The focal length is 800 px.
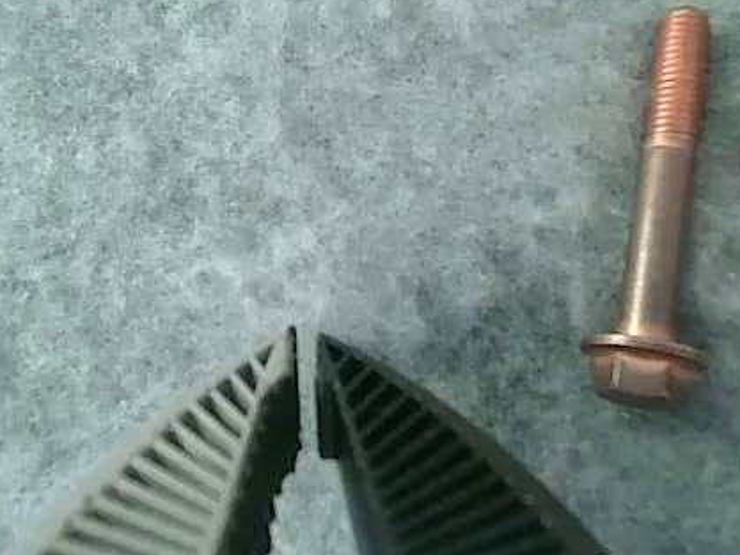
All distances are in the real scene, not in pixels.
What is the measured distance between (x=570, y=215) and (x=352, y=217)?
1.56 inches

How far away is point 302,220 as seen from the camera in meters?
0.15

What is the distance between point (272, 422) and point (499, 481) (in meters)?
0.03

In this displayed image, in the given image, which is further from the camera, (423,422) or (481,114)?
(481,114)

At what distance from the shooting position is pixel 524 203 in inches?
5.63

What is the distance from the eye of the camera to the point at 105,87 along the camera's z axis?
0.16m

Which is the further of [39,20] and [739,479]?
[39,20]

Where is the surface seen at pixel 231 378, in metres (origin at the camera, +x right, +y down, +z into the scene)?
(-0.019, 0.014, 0.113)

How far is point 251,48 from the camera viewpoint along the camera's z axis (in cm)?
15.8

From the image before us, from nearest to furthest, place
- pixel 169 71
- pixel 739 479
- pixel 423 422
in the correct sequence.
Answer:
pixel 423 422 < pixel 739 479 < pixel 169 71

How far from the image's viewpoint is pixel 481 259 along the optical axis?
0.14 meters

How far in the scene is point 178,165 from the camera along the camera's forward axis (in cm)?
15.7

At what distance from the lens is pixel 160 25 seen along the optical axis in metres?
0.16

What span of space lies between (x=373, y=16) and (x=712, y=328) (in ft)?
0.28

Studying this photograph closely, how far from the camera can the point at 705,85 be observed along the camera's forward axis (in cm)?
13.8

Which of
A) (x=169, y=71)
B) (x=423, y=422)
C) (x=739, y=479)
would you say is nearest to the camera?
(x=423, y=422)

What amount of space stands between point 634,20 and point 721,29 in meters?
0.01

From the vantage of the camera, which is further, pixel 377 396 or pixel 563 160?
pixel 563 160

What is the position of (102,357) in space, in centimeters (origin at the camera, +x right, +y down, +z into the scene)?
(-5.1, 1.5, 15.4)

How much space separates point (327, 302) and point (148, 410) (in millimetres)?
39

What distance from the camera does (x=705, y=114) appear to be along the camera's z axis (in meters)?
0.14

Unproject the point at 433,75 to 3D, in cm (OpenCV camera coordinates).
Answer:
(1.2, -3.8, 15.0)

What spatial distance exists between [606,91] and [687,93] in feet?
0.05
